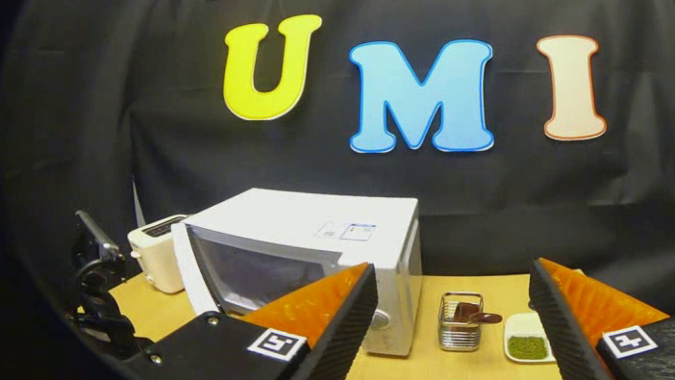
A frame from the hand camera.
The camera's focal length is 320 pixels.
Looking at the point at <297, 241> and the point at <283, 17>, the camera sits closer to the point at <297, 241>.
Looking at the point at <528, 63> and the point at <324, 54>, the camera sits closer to the point at <528, 63>.
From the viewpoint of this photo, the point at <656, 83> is 16 inches away.
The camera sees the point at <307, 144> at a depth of 31 inches.
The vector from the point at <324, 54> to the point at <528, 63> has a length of 20 inches.
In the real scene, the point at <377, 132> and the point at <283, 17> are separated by 18 inches, point to point.
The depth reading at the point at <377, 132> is 29 inches.
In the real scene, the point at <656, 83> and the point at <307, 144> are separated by 37 inches, point to point.
